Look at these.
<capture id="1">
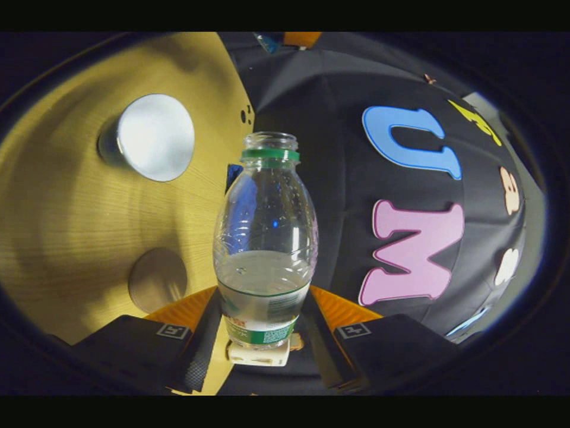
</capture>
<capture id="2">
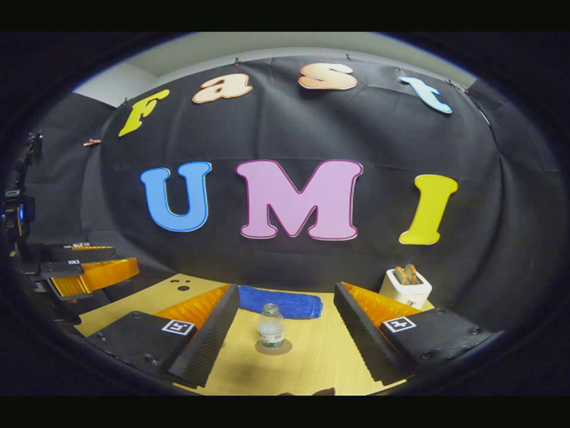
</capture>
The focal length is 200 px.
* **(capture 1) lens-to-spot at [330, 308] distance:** 10 cm
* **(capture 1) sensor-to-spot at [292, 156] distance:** 10 cm
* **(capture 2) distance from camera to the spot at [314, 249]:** 68 cm
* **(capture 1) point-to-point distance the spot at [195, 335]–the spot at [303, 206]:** 9 cm
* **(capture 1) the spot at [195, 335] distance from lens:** 7 cm
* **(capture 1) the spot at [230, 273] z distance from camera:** 9 cm
